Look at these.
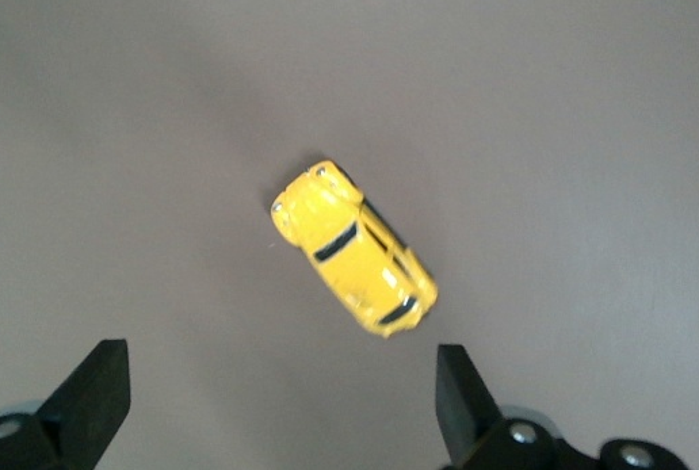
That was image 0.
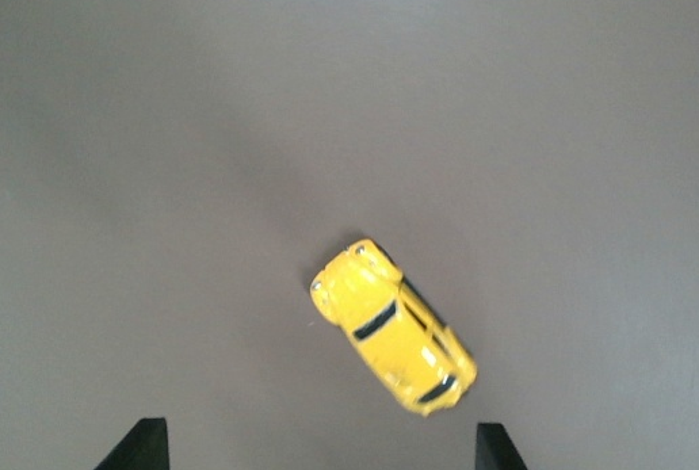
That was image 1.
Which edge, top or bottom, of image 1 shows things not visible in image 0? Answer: top
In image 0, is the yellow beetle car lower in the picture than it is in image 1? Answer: no
